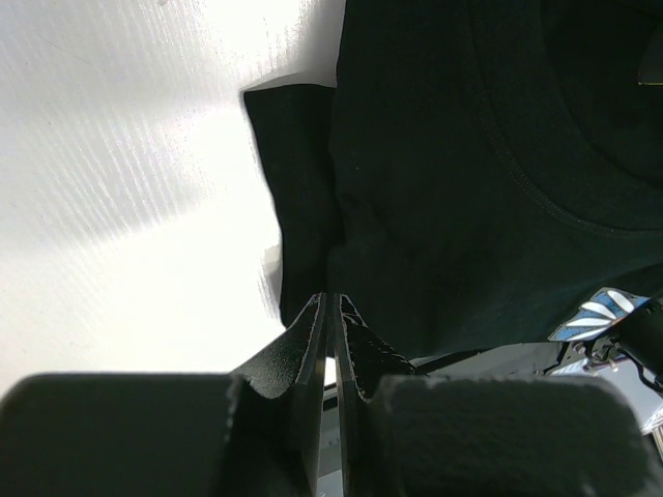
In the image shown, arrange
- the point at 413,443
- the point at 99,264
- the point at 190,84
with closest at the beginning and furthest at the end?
the point at 413,443, the point at 190,84, the point at 99,264

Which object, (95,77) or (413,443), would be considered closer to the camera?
(413,443)

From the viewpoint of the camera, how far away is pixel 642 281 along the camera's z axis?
261 millimetres

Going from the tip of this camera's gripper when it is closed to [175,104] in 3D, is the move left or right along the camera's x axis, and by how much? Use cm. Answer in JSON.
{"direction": "left", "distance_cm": 7.0}

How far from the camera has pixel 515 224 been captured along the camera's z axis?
18.6 centimetres

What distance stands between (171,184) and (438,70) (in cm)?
13.7

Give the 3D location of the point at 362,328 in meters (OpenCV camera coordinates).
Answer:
(0.007, 0.020, 0.108)

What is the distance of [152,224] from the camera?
0.702 feet

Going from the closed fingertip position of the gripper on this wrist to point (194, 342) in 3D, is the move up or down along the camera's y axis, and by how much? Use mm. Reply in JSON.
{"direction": "down", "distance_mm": 42}

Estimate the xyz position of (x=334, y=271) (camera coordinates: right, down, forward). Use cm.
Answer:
(0.0, 1.0, 24.0)

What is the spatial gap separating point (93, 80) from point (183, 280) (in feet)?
0.381

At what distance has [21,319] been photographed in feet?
0.729

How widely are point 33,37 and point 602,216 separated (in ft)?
0.793

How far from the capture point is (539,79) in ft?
0.489

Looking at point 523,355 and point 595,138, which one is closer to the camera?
point 595,138

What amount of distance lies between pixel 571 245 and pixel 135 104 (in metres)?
0.210

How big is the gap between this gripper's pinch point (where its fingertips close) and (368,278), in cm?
9.2

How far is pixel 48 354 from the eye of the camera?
24.2 centimetres

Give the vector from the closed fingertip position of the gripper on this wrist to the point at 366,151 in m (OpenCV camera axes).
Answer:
(0.017, -0.067, 0.047)

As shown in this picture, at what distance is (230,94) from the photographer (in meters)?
0.188

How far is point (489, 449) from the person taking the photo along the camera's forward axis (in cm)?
3.0

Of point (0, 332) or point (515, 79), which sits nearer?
point (515, 79)

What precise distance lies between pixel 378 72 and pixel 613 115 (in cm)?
9.3

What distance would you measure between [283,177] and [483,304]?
5.09 inches

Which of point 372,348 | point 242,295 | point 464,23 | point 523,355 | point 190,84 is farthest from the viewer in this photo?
point 523,355

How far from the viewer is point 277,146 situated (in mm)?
206

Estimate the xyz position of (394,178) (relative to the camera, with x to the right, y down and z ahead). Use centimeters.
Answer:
(2.9, -3.7, 19.8)
